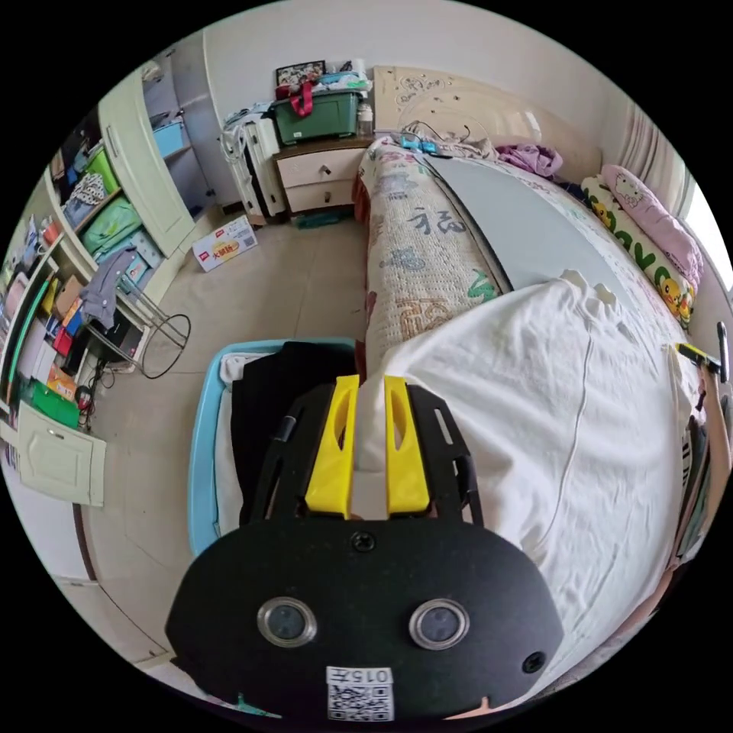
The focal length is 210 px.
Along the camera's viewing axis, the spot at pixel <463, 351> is 0.225 m out.
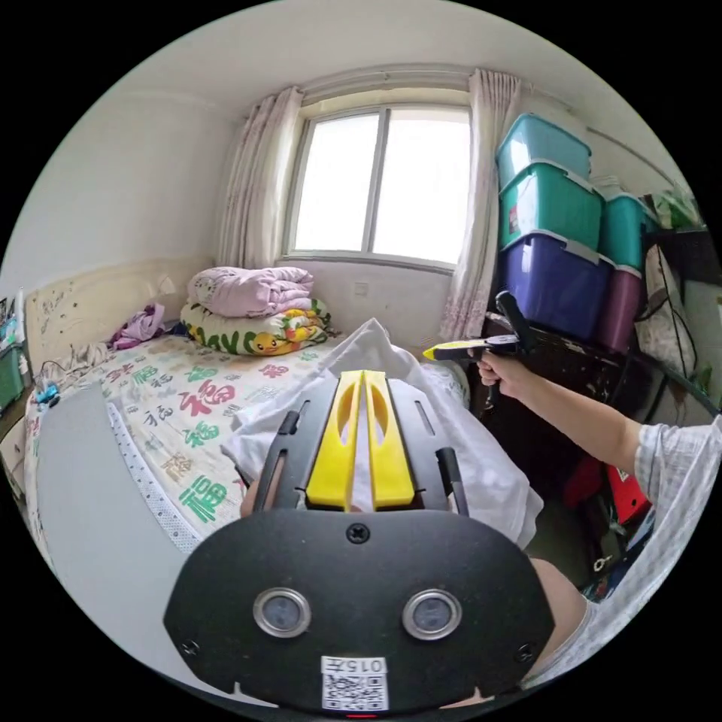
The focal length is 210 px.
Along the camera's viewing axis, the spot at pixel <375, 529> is 0.046 m out.
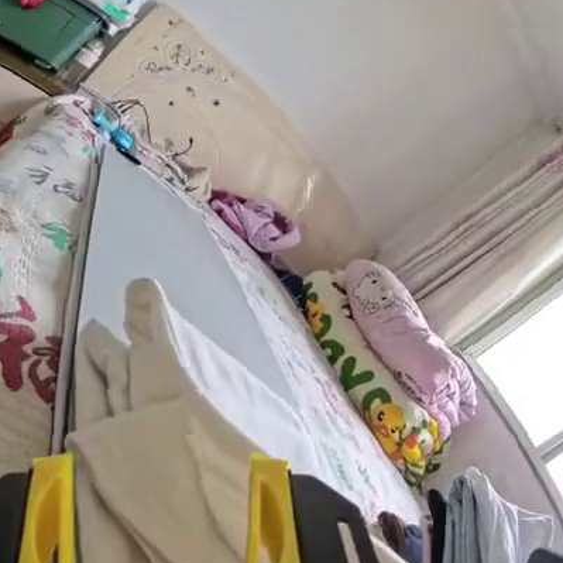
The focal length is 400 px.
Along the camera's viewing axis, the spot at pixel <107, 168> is 0.921 m out.
